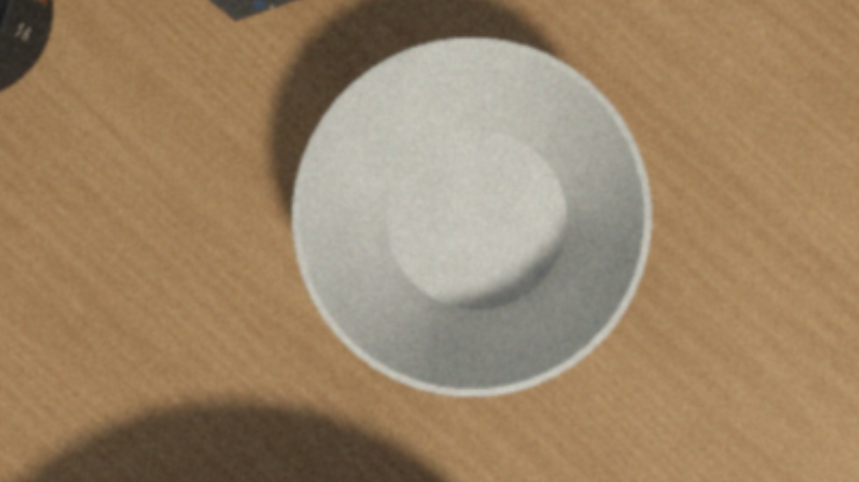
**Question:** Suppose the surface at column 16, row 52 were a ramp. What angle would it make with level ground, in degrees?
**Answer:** 86°.

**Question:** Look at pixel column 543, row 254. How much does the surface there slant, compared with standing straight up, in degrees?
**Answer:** 89°.

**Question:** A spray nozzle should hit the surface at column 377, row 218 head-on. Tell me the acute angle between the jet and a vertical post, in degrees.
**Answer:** 64°.

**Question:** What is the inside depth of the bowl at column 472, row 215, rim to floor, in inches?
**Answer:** 1.8 inches.

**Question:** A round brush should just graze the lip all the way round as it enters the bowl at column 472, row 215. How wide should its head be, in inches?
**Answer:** 3.9 inches.

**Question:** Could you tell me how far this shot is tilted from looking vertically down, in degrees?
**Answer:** 5°.

